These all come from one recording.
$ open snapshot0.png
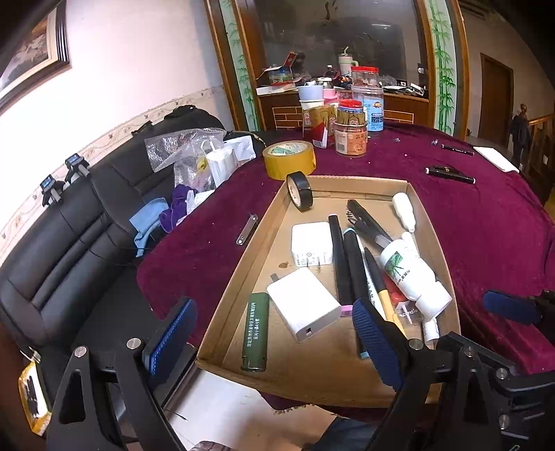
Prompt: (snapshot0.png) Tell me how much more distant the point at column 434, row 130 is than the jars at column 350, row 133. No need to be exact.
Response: 13cm

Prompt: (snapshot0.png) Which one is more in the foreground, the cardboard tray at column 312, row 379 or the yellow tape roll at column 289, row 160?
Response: the cardboard tray

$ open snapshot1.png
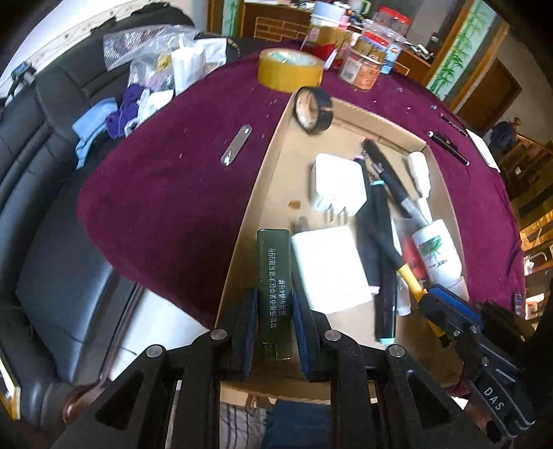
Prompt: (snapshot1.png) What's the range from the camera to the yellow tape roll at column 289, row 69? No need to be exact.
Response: 24cm

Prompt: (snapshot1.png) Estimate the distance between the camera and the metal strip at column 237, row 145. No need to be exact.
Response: 21cm

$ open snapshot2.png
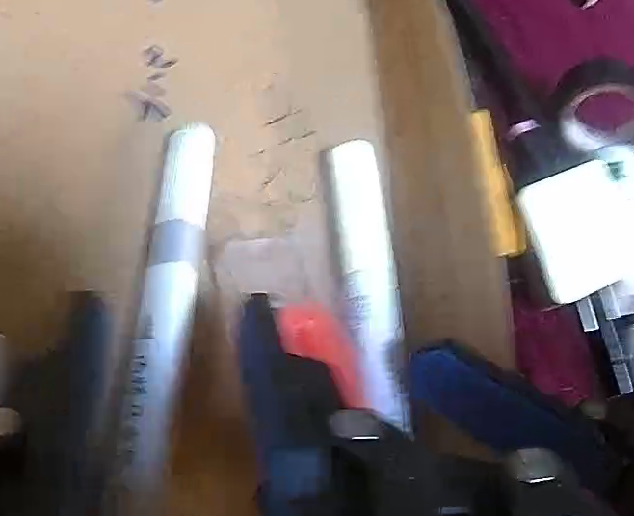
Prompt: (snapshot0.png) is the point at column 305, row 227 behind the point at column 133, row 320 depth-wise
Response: nope

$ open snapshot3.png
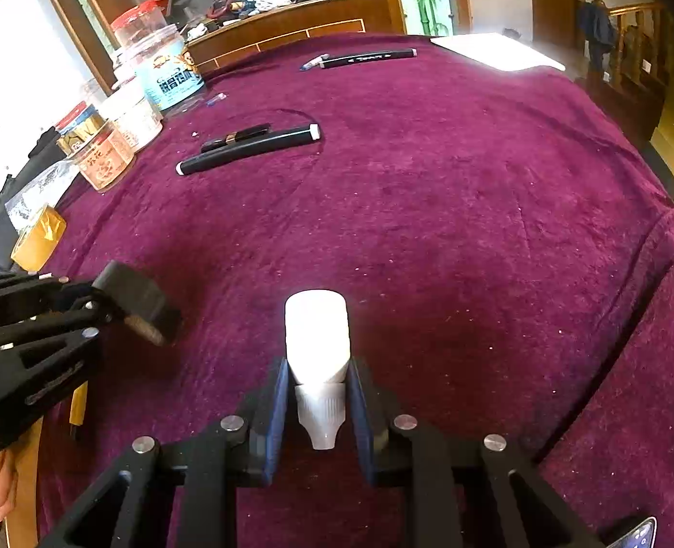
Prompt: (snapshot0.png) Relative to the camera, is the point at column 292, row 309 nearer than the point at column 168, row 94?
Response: yep

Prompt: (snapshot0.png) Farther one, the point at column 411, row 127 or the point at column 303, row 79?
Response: the point at column 303, row 79

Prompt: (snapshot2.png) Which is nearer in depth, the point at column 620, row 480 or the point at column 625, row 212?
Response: the point at column 620, row 480

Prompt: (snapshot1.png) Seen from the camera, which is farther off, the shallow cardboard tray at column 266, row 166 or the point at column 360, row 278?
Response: the shallow cardboard tray at column 266, row 166

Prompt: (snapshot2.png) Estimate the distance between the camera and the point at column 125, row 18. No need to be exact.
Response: 17cm

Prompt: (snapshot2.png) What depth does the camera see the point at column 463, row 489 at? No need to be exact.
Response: 9cm

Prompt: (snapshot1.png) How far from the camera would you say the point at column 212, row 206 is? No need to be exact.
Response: 18cm

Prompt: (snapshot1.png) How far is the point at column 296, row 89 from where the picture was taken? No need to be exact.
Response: 28cm

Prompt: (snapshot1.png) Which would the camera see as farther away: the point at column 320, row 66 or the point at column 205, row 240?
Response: the point at column 320, row 66

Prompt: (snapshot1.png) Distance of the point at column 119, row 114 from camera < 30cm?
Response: nope

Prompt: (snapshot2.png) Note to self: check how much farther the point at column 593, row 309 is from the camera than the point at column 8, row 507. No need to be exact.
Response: 18cm

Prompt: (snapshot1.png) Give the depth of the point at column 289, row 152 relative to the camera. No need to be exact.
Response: 21cm

